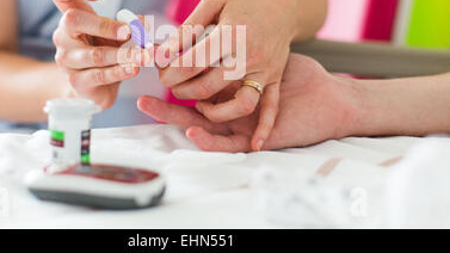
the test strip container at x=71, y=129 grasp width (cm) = 3
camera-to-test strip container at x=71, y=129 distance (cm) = 61
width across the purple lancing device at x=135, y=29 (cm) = 1
